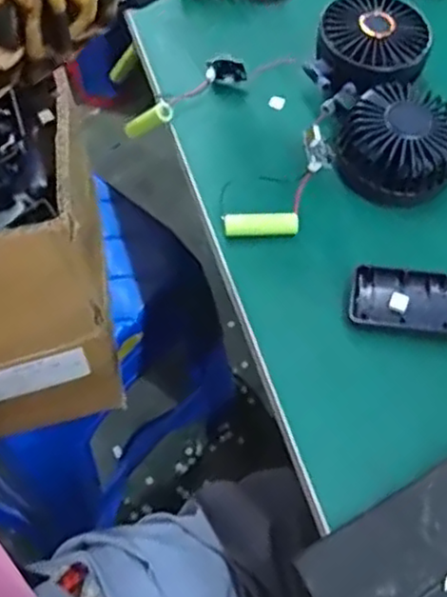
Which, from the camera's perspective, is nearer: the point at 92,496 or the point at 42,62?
the point at 42,62

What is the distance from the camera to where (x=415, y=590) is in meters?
0.345

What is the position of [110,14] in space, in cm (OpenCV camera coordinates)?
(-5.1, -12.9, 30.9)

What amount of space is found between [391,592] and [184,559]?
10.36 inches

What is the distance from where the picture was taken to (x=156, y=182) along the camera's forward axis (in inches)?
55.48

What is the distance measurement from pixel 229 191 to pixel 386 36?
174 millimetres

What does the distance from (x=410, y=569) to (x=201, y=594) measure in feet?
0.822

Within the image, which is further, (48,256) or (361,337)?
(361,337)

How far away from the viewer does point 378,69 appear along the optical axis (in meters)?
0.496

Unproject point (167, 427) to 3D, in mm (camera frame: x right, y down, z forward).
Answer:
(-77, 180, 974)

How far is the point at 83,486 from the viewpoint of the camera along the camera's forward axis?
2.883ft

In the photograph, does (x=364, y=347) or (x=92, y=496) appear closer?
(x=364, y=347)

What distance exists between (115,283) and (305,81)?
28.9 centimetres

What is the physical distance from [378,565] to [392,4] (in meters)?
0.405

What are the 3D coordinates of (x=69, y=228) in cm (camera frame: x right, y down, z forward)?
(-8.8, -4.0, 39.6)

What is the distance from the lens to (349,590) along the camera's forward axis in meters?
0.341

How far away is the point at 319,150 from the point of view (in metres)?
0.473

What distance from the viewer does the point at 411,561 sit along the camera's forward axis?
13.74 inches

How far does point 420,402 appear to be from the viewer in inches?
17.75

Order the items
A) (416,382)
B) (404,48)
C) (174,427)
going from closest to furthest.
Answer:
(416,382), (404,48), (174,427)

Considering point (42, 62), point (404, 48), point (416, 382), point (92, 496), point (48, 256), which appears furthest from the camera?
point (92, 496)

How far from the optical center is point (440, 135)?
45.9 centimetres

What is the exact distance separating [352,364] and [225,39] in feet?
0.994
